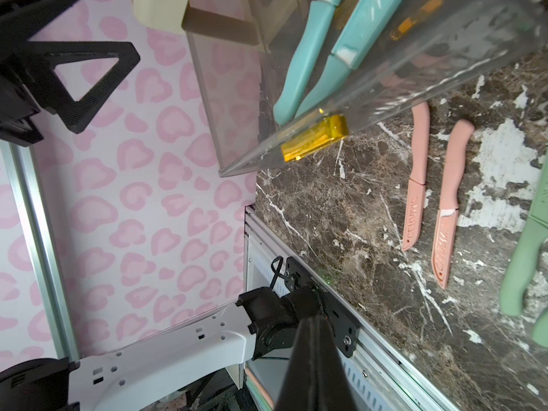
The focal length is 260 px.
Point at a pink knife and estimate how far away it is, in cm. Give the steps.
Location: (447, 217)
Opposite edges: (436, 277), (463, 119)
Apparent size = √((463 − 436)² + (277 − 119)²) = 160 px
Physical size ≈ 16.3 cm
Depth = focal length × physical size / apparent size = 260 × 16.3 / 160 = 26.5 cm
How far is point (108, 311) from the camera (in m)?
0.57
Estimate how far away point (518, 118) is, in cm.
22.6
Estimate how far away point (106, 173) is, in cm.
49.7
